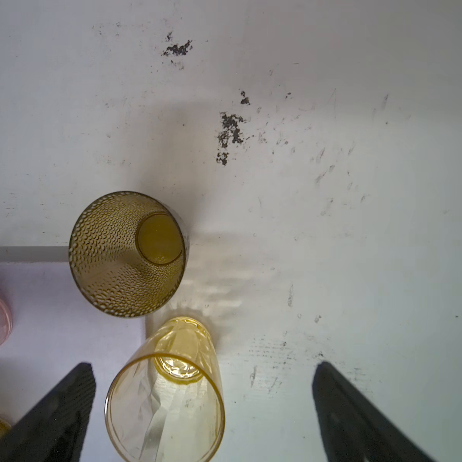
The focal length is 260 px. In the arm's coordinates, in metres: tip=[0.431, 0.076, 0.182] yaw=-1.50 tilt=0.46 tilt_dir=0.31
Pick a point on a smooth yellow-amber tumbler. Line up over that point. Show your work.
Smooth yellow-amber tumbler: pixel (165, 419)
Spot straight below the gripper: (220, 277)
Offset right in the picture ≈ -0.045 m
Offset up in the picture ≈ -0.105 m
Picture right, in the arm's axes = (cos(yaw), sin(yaw)) = (cos(-1.50), sin(-1.50)) = (0.071, -0.997)
Picture up, in the arm's axes = (-sin(yaw), cos(yaw)) = (0.997, 0.071)
Move = offset right · picture right + offset up · picture up = -0.045 · (0.071, -0.997) + (-0.105) · (0.997, 0.071) = (-0.108, 0.037) m
New position = tip + move = (0.431, 0.076) + (-0.108, 0.037) = (0.323, 0.113) m
Length of the move = √((-0.108)² + 0.037²) = 0.114 m
Already lined up (within 0.02 m)? 0.114 ≥ 0.02, so no
